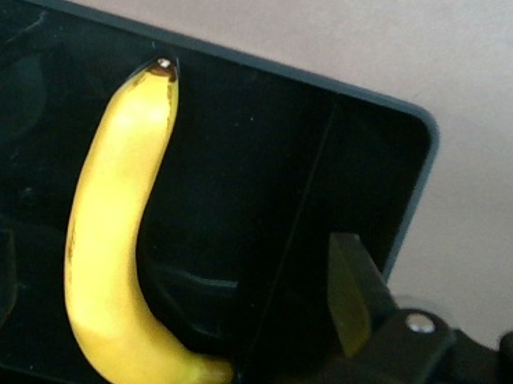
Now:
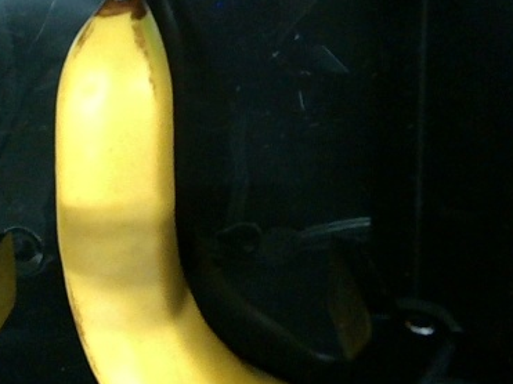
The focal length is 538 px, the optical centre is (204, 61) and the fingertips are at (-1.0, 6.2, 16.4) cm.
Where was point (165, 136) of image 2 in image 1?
[162, 154]
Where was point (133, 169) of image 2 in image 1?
[141, 167]
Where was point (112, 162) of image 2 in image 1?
[131, 159]
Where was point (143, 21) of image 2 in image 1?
[173, 84]
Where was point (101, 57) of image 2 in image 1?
[145, 96]
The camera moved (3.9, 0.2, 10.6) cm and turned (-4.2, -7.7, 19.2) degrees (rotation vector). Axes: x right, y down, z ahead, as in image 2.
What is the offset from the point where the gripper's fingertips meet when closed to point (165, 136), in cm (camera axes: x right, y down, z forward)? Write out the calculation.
Same point in image 1: (162, 154)
Lens distortion: small
Without the rotation = (162, 154) rotated by (4.2, 7.7, -19.2) degrees = (259, 111)
Shift in x = 259 - 165 = 94 px
Pixels from centre = 259 - 204 = 55 px
Depth = (focal length * move right - pixels from centre * move ahead) / shift = (538 * 3.9 - 55 * 10.6) / 94 = (2098.2 - 583) / 94 = 1515.2 / 94 = 16.1 cm
Right of the camera = (x - centre x) * depth / focal length = (165 - 204) * 16.1 / 538 = -1.2 cm
Down from the camera = (y - centre y) * depth / focal length = (136 - 61) * 16.1 / 538 = 2.2 cm
From the fingertips = (right, down, depth) - fingertips = (-1.2, 2.2, 16.1) - (-1.0, 6.2, 16.4) = (-0.2, -4.0, -0.3) cm
Would the fingertips close on that exact spot? no
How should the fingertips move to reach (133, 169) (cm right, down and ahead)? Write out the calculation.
Same point in image 1: (141, 167)
Lens distortion: small
Without the rotation = (141, 167) rotated by (4.2, 7.7, -19.2) degrees = (244, 130)
Shift in x = 244 - 133 = 111 px
Pixels from centre = 244 - 204 = 40 px
Depth = (focal length * move right - pixels from centre * move ahead) / shift = (538 * 3.9 - 40 * 10.6) / 111 = (2098.2 - 424) / 111 = 1674.2 / 111 = 15.1 cm
Right of the camera = (x - centre x) * depth / focal length = (133 - 204) * 15.1 / 538 = -2.0 cm
Down from the camera = (y - centre y) * depth / focal length = (169 - 61) * 15.1 / 538 = 3.0 cm
From the fingertips = (right, down, depth) - fingertips = (-2.0, 3.0, 15.1) - (-1.0, 6.2, 16.4) = (-1.0, -3.2, -1.3) cm
Would the fingertips close on that exact spot? no
